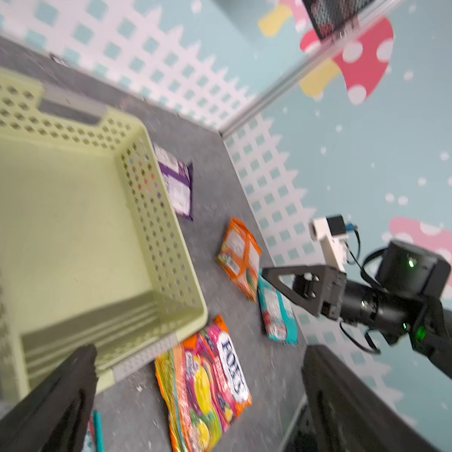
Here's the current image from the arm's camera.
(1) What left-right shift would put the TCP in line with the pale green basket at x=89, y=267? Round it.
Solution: left 5in
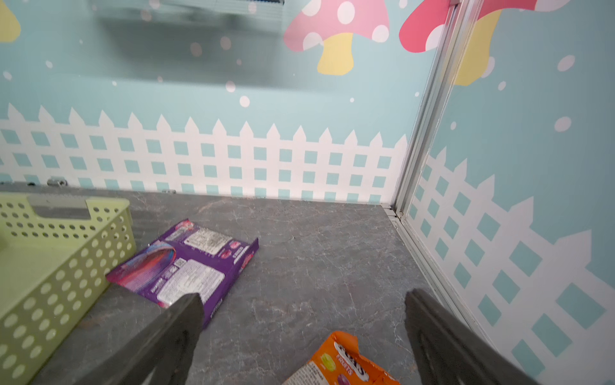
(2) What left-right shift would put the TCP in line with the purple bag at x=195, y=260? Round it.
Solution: left 6in
